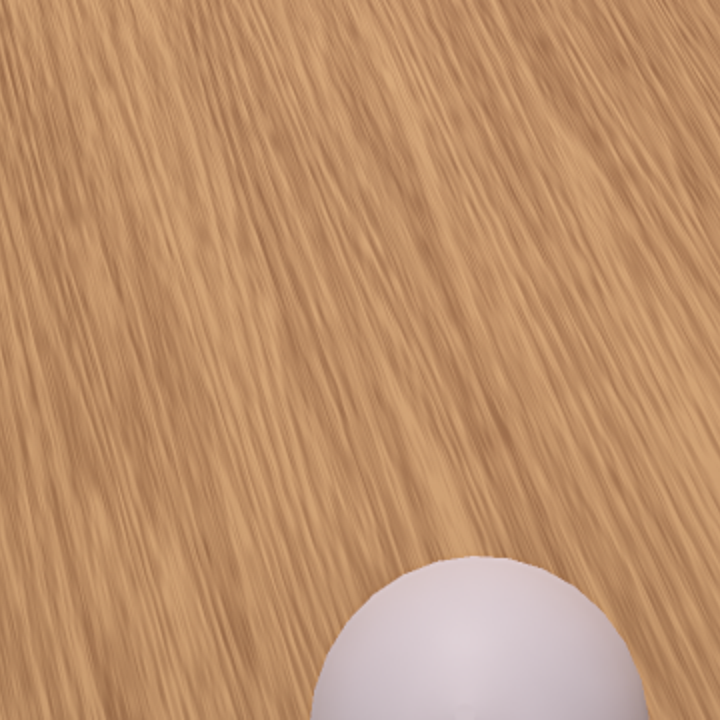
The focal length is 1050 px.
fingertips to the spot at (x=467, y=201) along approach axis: 0.196 metres
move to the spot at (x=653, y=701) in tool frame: right 0.051 metres, down 0.086 metres and forward 0.106 metres
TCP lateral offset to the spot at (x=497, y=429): right 0.016 metres
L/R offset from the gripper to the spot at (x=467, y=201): right 0.009 metres
